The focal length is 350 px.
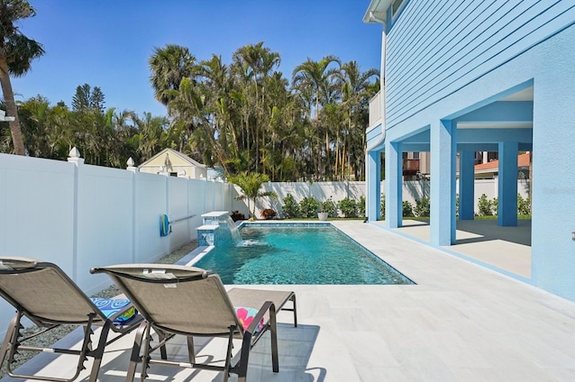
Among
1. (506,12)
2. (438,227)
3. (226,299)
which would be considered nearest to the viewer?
(226,299)

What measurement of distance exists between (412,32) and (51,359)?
10481 millimetres

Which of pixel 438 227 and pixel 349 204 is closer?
pixel 438 227

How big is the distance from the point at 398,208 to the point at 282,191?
7.77 m

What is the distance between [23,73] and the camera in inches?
617

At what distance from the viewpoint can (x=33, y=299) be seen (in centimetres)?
265

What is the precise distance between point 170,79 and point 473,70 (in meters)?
22.9

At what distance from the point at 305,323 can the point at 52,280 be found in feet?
8.03

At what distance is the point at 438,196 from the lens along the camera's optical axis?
8.31 m

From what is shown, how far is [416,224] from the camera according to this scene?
13297 mm

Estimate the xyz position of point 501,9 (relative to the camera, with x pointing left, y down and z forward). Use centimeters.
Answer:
(-354, -300, 587)

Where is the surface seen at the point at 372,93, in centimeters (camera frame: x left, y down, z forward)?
(-536, -616, 2234)

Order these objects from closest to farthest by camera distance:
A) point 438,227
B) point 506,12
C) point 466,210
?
point 506,12 → point 438,227 → point 466,210

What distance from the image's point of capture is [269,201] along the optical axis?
61.8 feet

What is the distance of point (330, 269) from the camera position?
7414 mm

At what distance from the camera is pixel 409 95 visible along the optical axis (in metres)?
10.2

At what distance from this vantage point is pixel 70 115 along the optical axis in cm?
2778

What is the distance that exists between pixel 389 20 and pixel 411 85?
128 inches

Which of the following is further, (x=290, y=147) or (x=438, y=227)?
(x=290, y=147)

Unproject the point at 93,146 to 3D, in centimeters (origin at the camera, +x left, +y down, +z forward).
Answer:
(1650, -379, 3012)

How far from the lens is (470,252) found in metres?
7.48

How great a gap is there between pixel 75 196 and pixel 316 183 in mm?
14965
